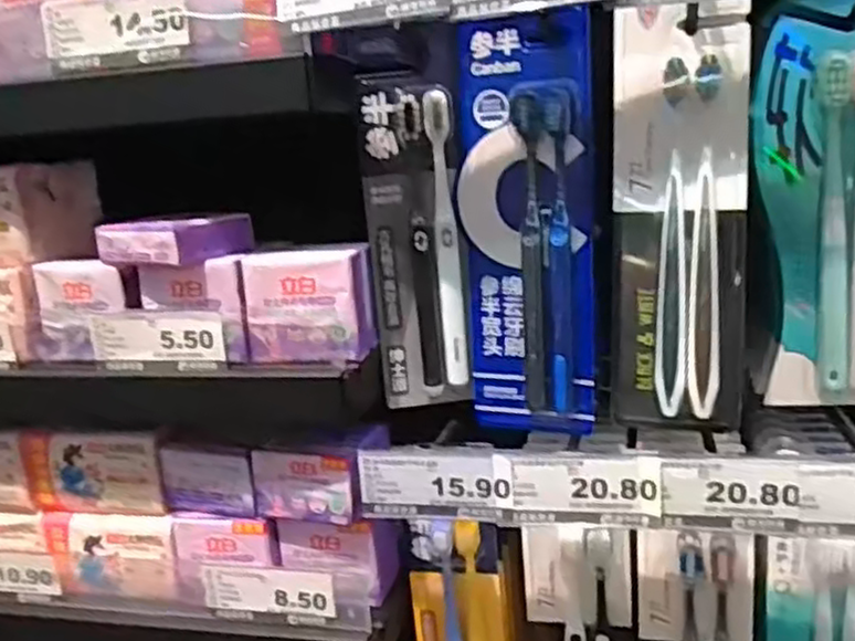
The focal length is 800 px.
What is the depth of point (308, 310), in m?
0.461
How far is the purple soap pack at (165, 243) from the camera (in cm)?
49.3
